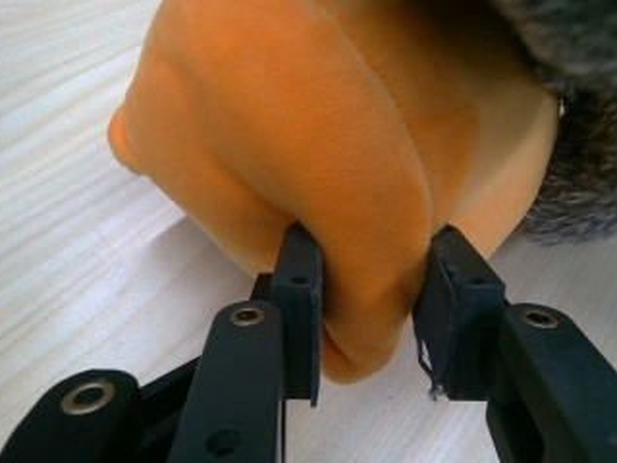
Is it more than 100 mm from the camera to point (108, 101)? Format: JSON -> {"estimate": true}
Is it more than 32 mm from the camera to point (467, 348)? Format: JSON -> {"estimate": true}
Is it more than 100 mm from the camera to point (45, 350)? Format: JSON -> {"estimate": true}
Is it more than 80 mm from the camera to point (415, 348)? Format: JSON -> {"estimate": true}
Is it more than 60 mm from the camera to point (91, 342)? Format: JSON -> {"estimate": true}
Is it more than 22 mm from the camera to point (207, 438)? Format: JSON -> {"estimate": true}
